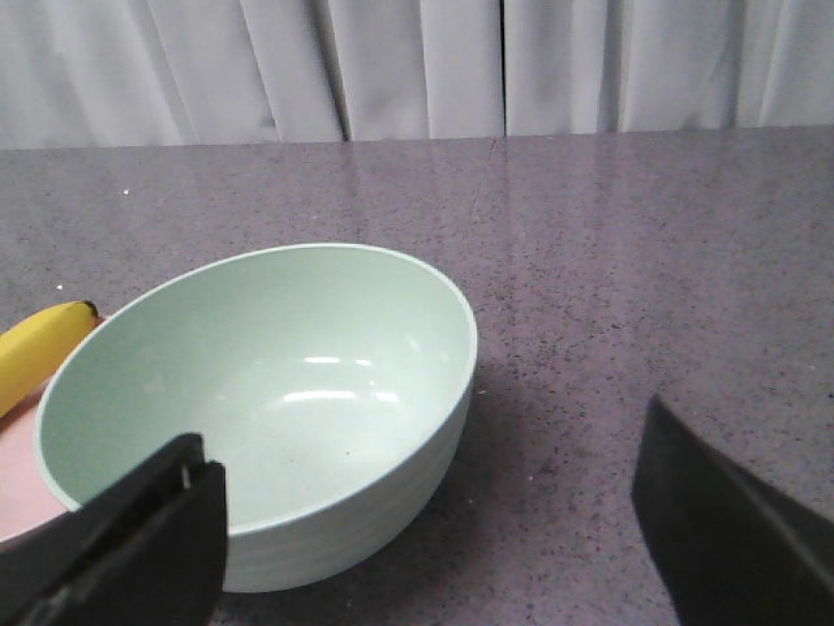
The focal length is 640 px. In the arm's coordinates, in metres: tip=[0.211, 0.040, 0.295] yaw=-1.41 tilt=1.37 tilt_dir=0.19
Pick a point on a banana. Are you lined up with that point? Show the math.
Banana: at (35, 346)
Going straight down, the gripper lands: below the image
Error right in the image ≈ -0.275 m
Error up in the image ≈ 0.262 m
Image right, in the arm's axes = (cos(yaw), sin(yaw)) = (cos(-1.41), sin(-1.41)) = (0.160, -0.987)
Image up, in the arm's axes = (-sin(yaw), cos(yaw)) = (0.987, 0.160)
Move = error right · image right + error up · image up = -0.275 · (0.160, -0.987) + 0.262 · (0.987, 0.160) = (0.215, 0.313) m
New position = tip + move = (0.211, 0.040) + (0.215, 0.313) = (0.426, 0.353) m
Length of the move = √(0.215² + 0.313²) = 0.380 m
Lined up (within 0.02 m)? 0.380 ≥ 0.02, so no
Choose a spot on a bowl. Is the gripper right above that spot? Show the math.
Bowl: at (317, 361)
Going straight down, the gripper lands: below the image
Error right in the image ≈ -0.084 m
Error up in the image ≈ 0.231 m
Image right, in the arm's axes = (cos(yaw), sin(yaw)) = (cos(-1.41), sin(-1.41)) = (0.160, -0.987)
Image up, in the arm's axes = (-sin(yaw), cos(yaw)) = (0.987, 0.160)
Move = error right · image right + error up · image up = -0.084 · (0.160, -0.987) + 0.231 · (0.987, 0.160) = (0.215, 0.120) m
New position = tip + move = (0.211, 0.040) + (0.215, 0.120) = (0.426, 0.160) m
Length of the move = √(0.215² + 0.120²) = 0.246 m
Lined up (within 0.02 m)? 0.246 ≥ 0.02, so no
